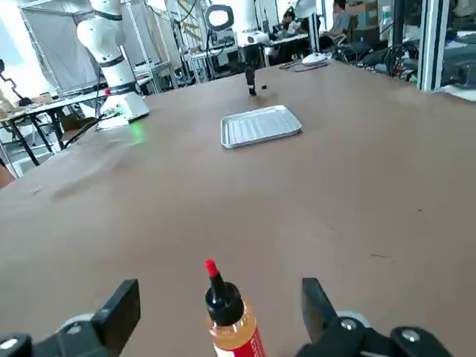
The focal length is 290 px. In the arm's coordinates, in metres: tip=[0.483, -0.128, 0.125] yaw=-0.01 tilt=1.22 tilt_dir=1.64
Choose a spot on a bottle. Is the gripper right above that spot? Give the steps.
Bottle: pixel (232, 325)
Where the gripper would land: (241, 335)
Gap right in the picture ≈ -0.004 m
Gap up in the picture ≈ 0.003 m
Picture right, in the arm's axes = (cos(yaw), sin(yaw)) = (cos(-0.01), sin(-0.01)) = (1.000, -0.010)
Picture up, in the arm's axes = (-sin(yaw), cos(yaw)) = (0.010, 1.000)
Move = gap right × picture right + gap up × picture up = -0.004 × (1.000, -0.010) + 0.003 × (0.010, 1.000) = (-0.004, 0.003) m
Target = tip + move = (0.483, -0.128) + (-0.004, 0.003) = (0.479, -0.125) m
Length of the move = √((-0.004)² + 0.003²) = 0.005 m
Lined up (within 0.02 m)? 0.005 < 0.02, so yes
